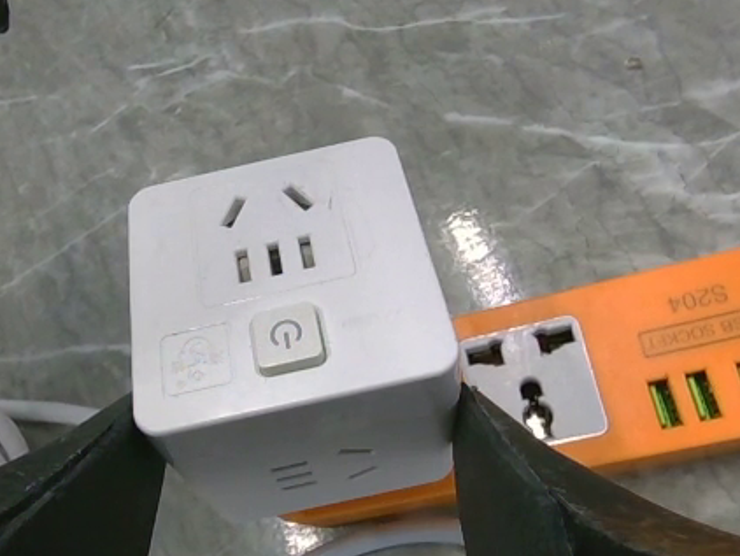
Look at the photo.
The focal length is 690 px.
> In standard pixel coordinates, does the white cube socket adapter seen at (297,351) have a smaller x-coordinate than the orange power strip seen at (723,351)?
[a] yes
[b] no
a
> If a detector's box for the white cube socket adapter seen at (297,351) landed squarely on the orange power strip seen at (723,351), is the box displaced to the left or right of where it belongs?
[a] left
[b] right
b
> If a second camera were placed far out along the first camera's view direction, facing back at it, which object would it see as more distant, the white cube socket adapter seen at (297,351) or the orange power strip seen at (723,351)?
[a] the orange power strip
[b] the white cube socket adapter
b
